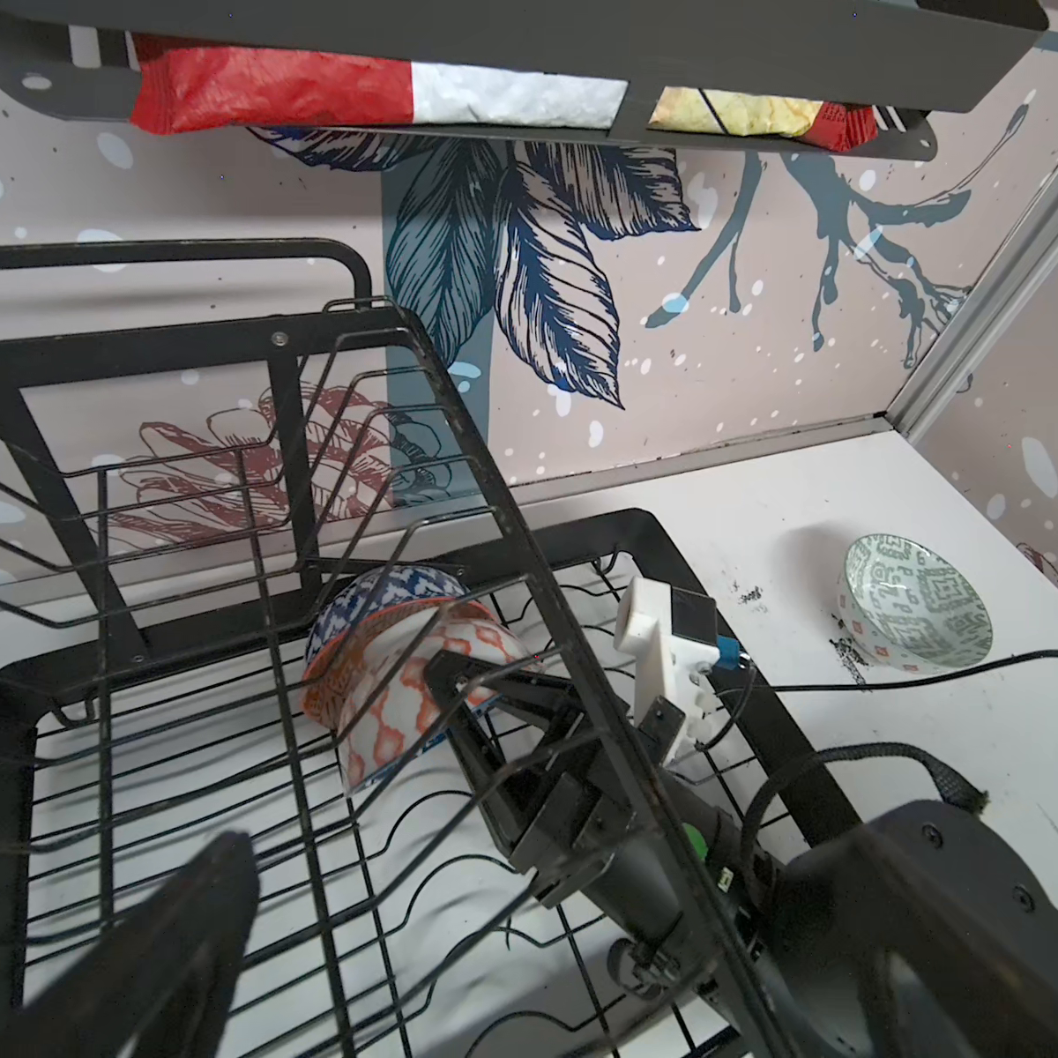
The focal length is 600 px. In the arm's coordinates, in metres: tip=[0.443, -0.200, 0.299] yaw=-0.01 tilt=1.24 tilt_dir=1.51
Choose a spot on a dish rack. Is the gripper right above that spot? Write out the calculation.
Dish rack: at (449, 953)
Spot straight below the gripper: (439, 1048)
Gap right in the picture ≈ 0.001 m
Gap up in the picture ≈ 0.035 m
Picture right, in the arm's axes = (cos(yaw), sin(yaw)) = (cos(-0.01), sin(-0.01)) = (1.000, -0.010)
Picture up, in the arm's axes = (-sin(yaw), cos(yaw)) = (0.010, 1.000)
Move = gap right × picture right + gap up × picture up = 0.001 × (1.000, -0.010) + 0.035 × (0.010, 1.000) = (0.001, 0.035) m
Goal = tip + move = (0.443, -0.200) + (0.001, 0.035) = (0.444, -0.165) m
Distance to move = √(0.001² + 0.035²) = 0.035 m
Lined up (within 0.02 m)? 0.035 ≥ 0.02, so no
